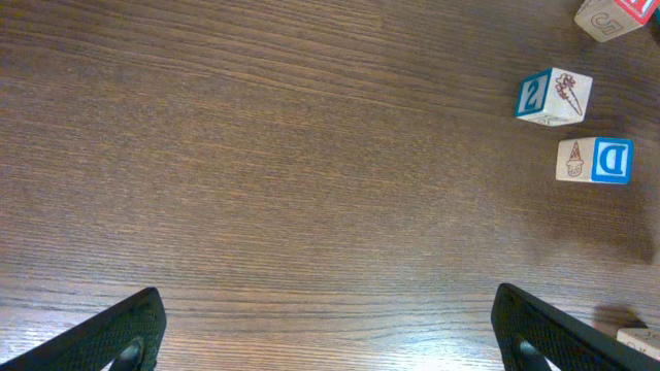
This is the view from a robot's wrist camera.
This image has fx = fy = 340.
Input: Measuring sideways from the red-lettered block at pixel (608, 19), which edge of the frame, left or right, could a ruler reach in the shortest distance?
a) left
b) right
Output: b) right
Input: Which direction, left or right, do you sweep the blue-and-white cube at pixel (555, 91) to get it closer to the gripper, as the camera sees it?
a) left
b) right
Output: a) left
